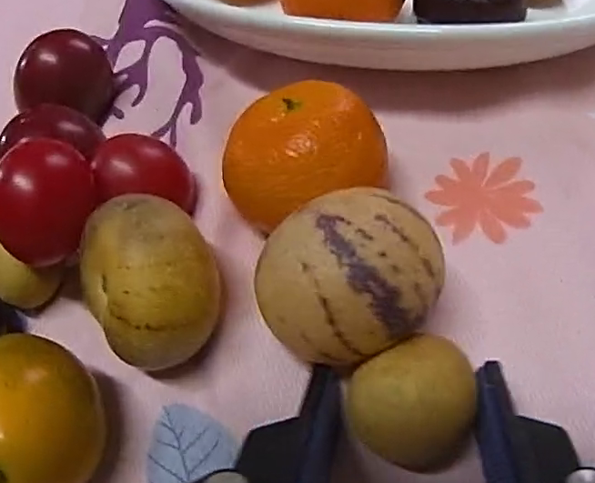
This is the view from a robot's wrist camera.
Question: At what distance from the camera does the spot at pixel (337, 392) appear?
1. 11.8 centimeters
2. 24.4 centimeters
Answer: 1.

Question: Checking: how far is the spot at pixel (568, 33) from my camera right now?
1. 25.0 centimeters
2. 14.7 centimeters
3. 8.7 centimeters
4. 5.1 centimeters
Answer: 2.

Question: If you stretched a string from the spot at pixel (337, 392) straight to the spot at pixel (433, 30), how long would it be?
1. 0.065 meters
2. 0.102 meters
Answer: 2.

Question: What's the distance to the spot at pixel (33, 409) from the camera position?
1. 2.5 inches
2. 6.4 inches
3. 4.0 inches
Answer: 3.

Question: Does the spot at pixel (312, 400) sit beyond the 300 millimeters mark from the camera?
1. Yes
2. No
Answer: 2.

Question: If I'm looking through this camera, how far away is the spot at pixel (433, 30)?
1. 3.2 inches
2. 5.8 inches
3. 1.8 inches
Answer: 2.

